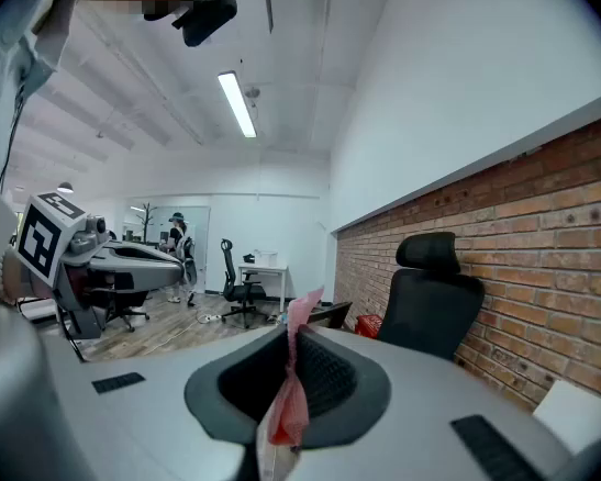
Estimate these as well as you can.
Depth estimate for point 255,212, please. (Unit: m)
Looks like 3.389 meters.
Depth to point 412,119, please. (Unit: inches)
Looks like 30.2 inches.
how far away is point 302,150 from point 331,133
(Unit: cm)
It comes to 79.7 centimeters.
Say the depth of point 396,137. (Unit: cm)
Approximately 97.9 centimeters.
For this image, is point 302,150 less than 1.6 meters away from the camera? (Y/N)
N
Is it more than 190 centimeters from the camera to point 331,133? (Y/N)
Y
